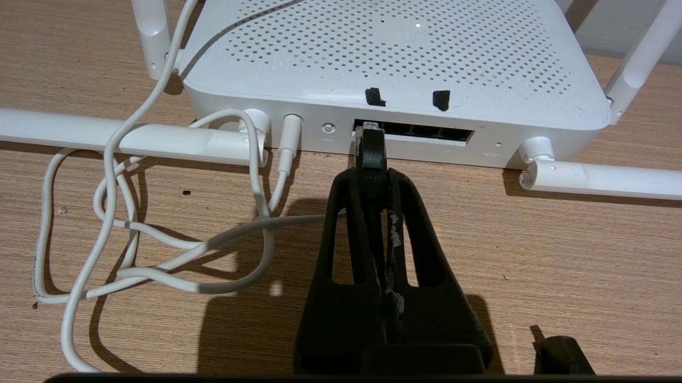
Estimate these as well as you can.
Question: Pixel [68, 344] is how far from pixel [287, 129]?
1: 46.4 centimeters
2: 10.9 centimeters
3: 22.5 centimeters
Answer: 2

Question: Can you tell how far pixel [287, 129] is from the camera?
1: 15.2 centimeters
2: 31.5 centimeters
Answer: 1

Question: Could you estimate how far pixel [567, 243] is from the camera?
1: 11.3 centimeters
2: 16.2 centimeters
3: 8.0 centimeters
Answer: 2

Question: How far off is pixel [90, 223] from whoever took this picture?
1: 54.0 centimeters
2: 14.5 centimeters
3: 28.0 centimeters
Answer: 2

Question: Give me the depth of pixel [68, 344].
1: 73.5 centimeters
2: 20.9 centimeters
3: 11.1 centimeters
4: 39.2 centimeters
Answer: 3

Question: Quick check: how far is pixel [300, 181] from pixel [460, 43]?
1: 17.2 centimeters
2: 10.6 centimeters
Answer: 2

